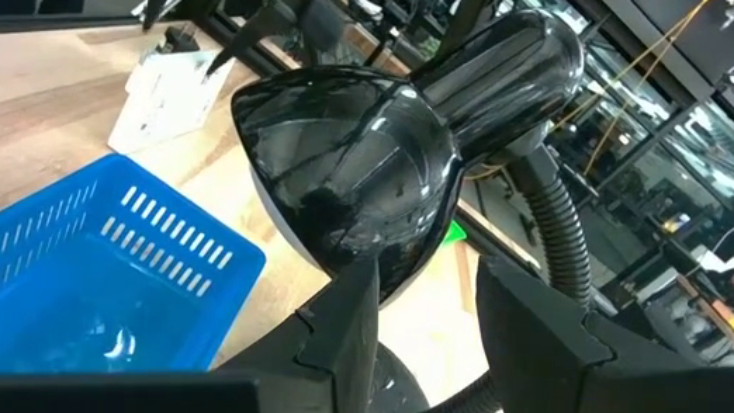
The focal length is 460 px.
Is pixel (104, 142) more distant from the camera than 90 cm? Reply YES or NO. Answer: NO
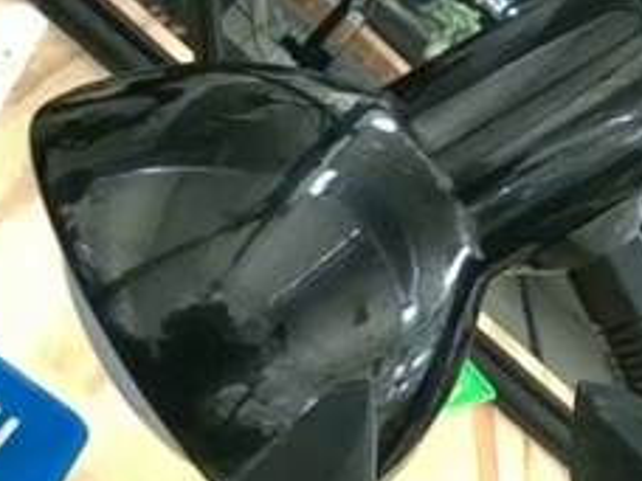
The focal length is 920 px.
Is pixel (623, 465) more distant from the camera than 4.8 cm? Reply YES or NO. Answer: YES
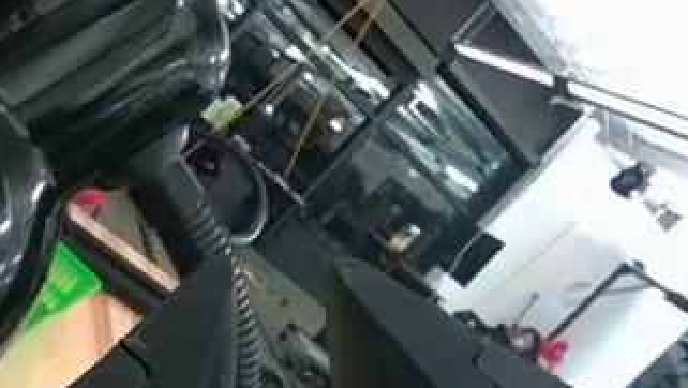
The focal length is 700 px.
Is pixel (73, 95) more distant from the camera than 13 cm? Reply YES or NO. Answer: YES
